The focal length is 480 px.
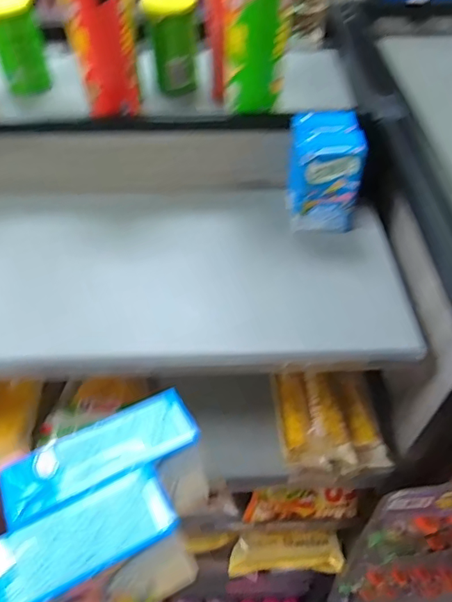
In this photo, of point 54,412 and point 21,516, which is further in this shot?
point 54,412

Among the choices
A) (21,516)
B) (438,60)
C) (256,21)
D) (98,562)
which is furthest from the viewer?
(438,60)

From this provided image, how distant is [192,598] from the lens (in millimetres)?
1281

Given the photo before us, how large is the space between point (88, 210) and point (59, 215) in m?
0.042

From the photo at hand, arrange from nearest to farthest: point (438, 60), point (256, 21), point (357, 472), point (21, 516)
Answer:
point (21, 516) → point (256, 21) → point (357, 472) → point (438, 60)

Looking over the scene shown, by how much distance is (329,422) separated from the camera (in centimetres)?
54.2

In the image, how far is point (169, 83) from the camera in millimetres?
683

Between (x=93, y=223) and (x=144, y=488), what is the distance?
50.3 centimetres

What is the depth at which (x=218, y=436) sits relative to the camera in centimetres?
58.1

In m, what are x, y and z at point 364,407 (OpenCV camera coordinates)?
(0.173, 0.134, 0.598)

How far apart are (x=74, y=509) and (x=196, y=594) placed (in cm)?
123.7

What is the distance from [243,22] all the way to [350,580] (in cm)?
77.4

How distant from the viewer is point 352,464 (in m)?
0.538

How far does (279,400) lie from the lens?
1.976ft

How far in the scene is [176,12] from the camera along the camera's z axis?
63.0cm

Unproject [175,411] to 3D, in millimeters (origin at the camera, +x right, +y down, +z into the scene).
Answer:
(-31, 68, 293)

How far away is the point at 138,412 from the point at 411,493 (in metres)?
0.294

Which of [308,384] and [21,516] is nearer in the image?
[21,516]

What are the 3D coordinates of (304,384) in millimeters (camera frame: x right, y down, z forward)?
(96, 102, 585)

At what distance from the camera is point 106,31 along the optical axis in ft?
1.702

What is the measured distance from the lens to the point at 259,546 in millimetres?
740

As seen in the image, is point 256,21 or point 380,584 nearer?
point 256,21

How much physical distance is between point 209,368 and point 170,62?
0.453 meters
